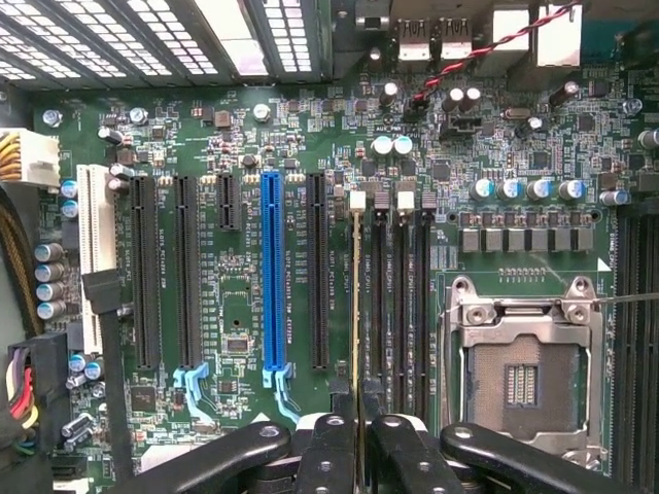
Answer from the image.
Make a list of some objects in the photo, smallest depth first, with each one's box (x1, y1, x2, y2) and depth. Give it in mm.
- black flat cable: [82, 270, 135, 484], 173 mm
- black power connector: [403, 98, 430, 123], 176 mm
- white power connector: [0, 128, 60, 187], 177 mm
- black power connector: [8, 332, 71, 454], 181 mm
- green motherboard: [35, 66, 659, 472], 183 mm

